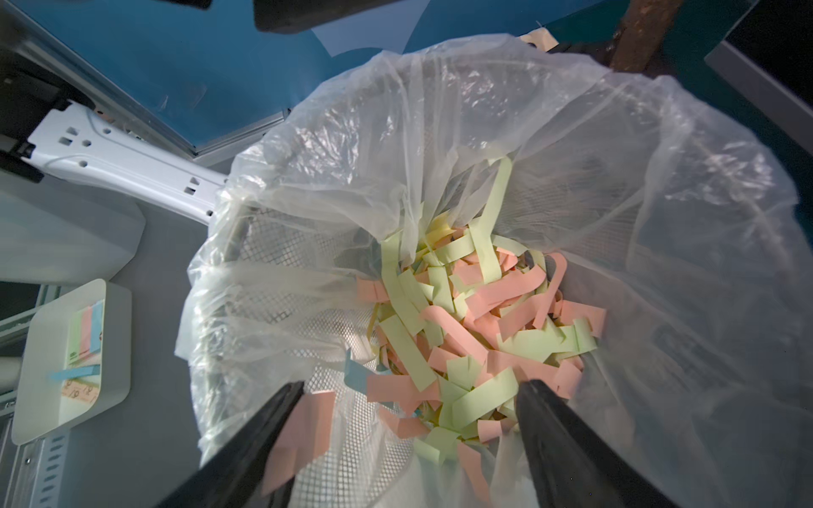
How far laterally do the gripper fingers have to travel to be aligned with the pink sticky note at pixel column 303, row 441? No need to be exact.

0.03 metres left, roughly.

